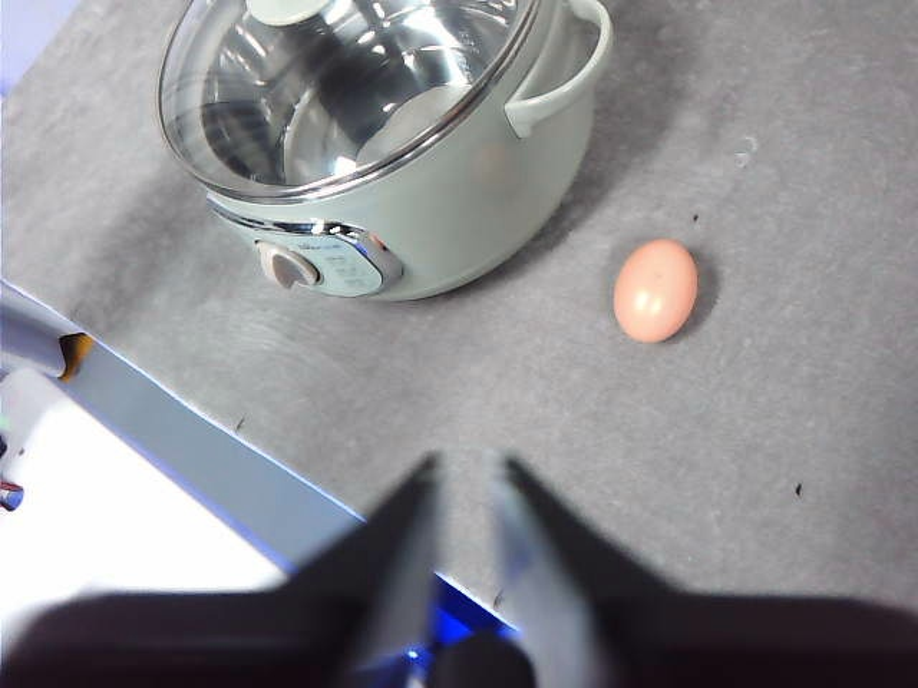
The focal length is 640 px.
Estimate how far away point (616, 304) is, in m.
0.365
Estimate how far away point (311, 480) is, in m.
0.415
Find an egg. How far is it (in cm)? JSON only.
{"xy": [656, 291], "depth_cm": 34.6}
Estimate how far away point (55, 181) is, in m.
0.644
